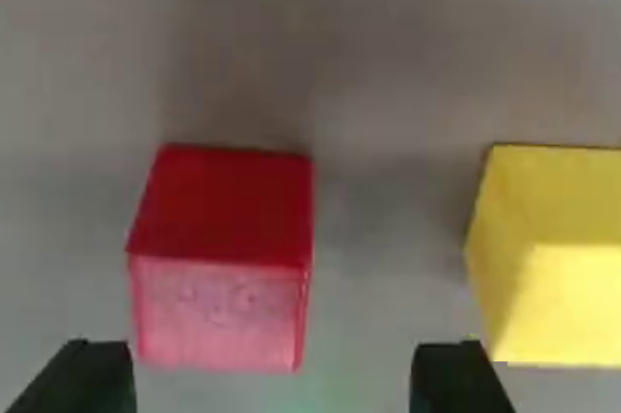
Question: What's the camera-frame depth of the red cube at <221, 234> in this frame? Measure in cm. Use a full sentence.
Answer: The red cube at <221, 234> has a depth from the camera of 17.7 cm.

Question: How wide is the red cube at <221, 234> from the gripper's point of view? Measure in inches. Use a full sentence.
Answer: The span of the red cube at <221, 234> from edge to edge is 1.9 in.

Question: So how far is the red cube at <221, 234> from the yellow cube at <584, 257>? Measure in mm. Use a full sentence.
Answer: A string stretched from the red cube at <221, 234> to the yellow cube at <584, 257> would measure 95 mm.

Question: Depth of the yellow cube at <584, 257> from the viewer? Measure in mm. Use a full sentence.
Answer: The z-distance from the camera to the yellow cube at <584, 257> is 173 mm.

